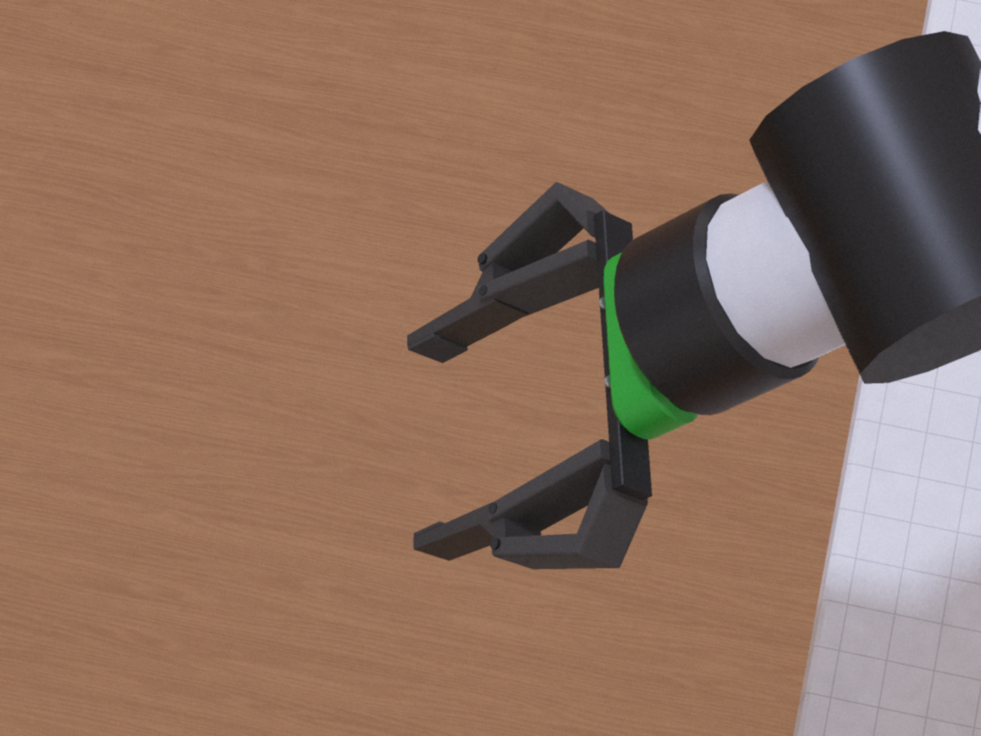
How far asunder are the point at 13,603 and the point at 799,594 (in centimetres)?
58.7

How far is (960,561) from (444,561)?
80.9 centimetres

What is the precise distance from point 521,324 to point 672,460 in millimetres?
156

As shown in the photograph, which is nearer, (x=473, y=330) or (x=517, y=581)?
(x=473, y=330)

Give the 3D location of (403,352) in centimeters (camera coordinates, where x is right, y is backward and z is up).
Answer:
(-6.7, -204.2, 1.2)

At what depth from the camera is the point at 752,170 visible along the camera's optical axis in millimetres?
2082

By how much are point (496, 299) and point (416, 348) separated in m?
0.049

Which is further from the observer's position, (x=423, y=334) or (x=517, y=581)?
(x=517, y=581)

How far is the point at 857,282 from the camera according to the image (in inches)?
35.99

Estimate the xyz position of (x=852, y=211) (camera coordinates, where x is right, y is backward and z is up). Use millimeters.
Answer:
(124, -912, 54)

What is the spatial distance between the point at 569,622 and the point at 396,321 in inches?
10.57

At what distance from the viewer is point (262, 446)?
6.635 feet

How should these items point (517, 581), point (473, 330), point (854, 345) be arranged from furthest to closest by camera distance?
point (517, 581) > point (473, 330) > point (854, 345)

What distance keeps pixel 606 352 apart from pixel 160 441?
1038mm

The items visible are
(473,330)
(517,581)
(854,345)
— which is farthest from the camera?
(517,581)

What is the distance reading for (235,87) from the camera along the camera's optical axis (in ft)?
6.902

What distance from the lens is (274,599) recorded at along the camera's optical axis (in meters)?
1.989

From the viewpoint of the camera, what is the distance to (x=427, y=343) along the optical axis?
3.657 ft

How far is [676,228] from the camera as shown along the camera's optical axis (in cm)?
98.5

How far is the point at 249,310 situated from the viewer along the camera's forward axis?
2.052 meters

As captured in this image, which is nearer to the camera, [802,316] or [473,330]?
[802,316]

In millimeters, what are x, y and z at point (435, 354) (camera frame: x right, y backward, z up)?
(-23, -1125, 6)

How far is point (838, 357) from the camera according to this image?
6.689 ft
